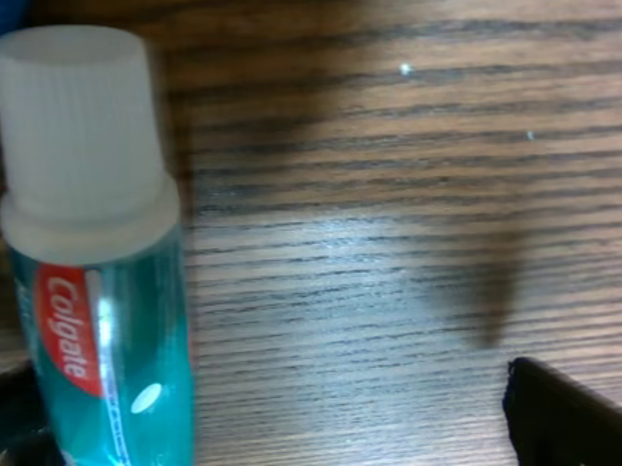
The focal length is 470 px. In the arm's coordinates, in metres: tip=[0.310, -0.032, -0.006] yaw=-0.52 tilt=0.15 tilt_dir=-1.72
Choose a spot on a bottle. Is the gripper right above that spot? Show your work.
Bottle: at (91, 199)
Spot straight below the gripper: (287, 355)
Error right in the picture ≈ -0.023 m
Error up in the picture ≈ 0.052 m
Picture right, in the arm's axes = (cos(yaw), sin(yaw)) = (cos(-0.52), sin(-0.52)) = (0.868, -0.497)
Picture up, in the arm's axes = (-sin(yaw), cos(yaw)) = (0.497, 0.868)
Move = error right × picture right + error up × picture up = -0.023 × (0.868, -0.497) + 0.052 × (0.497, 0.868) = (0.006, 0.057) m
Goal = tip + move = (0.310, -0.032) + (0.006, 0.057) = (0.316, 0.025) m
Length of the move = √(0.006² + 0.057²) = 0.057 m
Lined up (within 0.02 m)? 0.057 ≥ 0.02, so no
